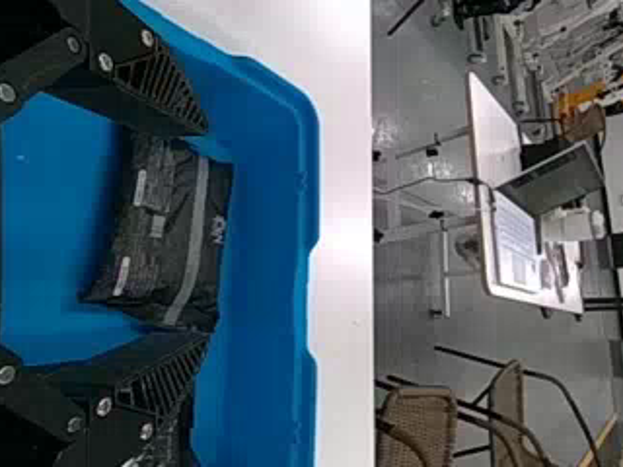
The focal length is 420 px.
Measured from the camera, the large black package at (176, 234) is 29.8 centimetres away.
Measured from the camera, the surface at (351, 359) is 45.2 centimetres away.
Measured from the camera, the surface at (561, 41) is 429.1 centimetres away.
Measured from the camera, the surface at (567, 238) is 131.5 centimetres away.
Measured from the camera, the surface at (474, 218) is 109.9 centimetres away.
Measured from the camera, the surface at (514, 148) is 129.7 centimetres away.
